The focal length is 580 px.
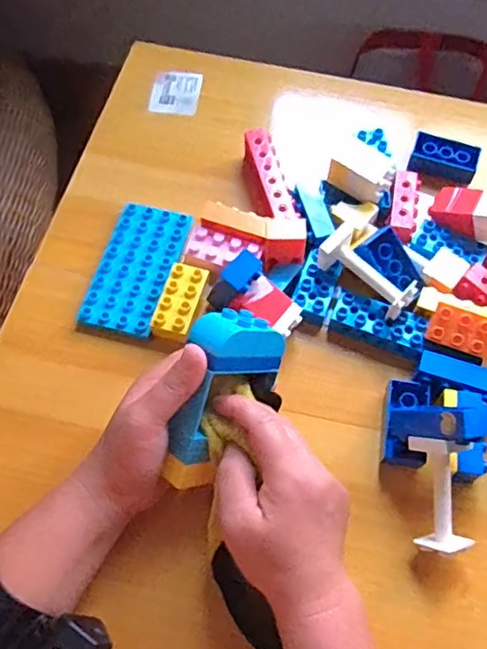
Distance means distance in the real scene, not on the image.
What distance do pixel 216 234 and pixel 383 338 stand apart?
6.76 inches

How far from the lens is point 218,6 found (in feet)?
3.58

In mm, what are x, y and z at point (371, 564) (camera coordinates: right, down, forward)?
(93, 175, 408)

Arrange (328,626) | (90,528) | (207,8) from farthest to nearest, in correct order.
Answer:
(207,8) → (90,528) → (328,626)

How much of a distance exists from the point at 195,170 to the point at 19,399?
0.27 m

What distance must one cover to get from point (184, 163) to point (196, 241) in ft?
0.35

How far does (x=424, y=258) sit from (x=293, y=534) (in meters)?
0.27

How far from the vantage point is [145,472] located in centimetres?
37.6

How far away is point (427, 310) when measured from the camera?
1.566 feet

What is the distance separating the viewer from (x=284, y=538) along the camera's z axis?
1.105 feet

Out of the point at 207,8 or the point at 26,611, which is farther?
the point at 207,8

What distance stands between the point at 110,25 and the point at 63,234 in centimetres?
74.6

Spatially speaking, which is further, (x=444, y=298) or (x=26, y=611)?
(x=444, y=298)

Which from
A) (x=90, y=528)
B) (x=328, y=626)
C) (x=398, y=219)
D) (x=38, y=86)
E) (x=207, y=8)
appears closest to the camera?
(x=328, y=626)

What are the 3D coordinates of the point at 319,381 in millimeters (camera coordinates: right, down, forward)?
(63, 48, 480)

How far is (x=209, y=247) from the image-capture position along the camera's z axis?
0.52 m

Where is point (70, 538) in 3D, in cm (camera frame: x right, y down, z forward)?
(-11.0, 13.7, 36.9)

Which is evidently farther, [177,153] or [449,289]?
[177,153]

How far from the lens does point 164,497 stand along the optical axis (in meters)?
0.43

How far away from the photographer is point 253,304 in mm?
464

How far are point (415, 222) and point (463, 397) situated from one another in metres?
0.17

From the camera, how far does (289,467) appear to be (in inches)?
13.86

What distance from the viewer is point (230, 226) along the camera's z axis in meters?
0.52
